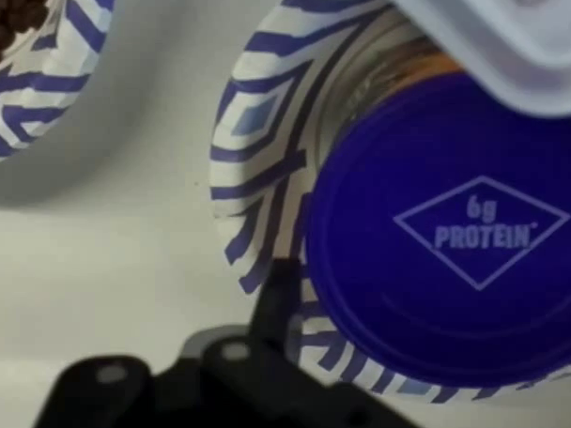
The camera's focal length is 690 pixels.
Prompt: Distance of the spot at pixel 267,240 from the lens? Give it in metres. Digits only.
Response: 0.214

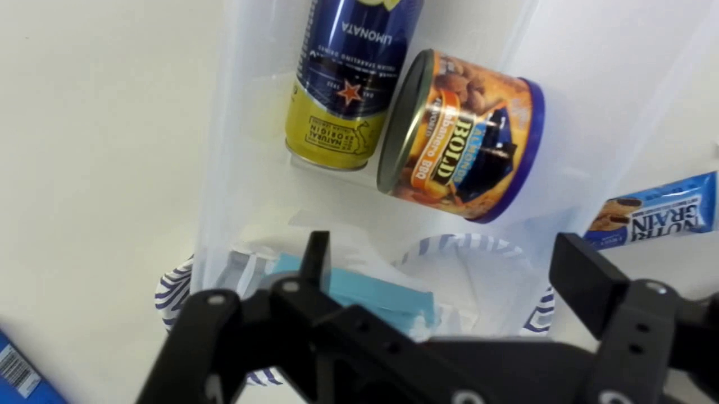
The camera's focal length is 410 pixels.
Prompt: Distance of the blue-and-yellow drink can at pixel 351,85 from the lens? Give it in metres. Digits only.
Response: 0.214

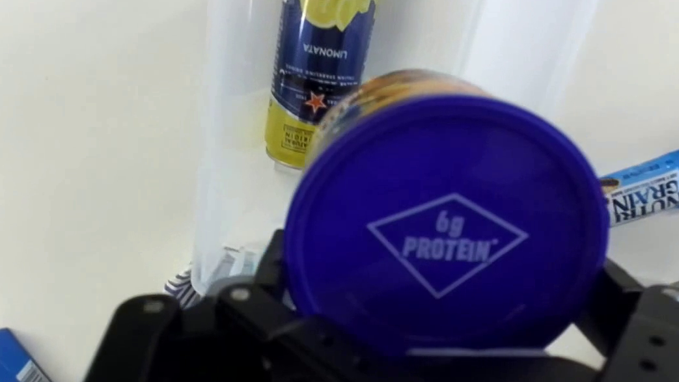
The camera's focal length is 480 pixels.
Prompt: Distance of the tote at pixel 227,123 from the lens? Give it in metres. Digits only.
Response: 0.363

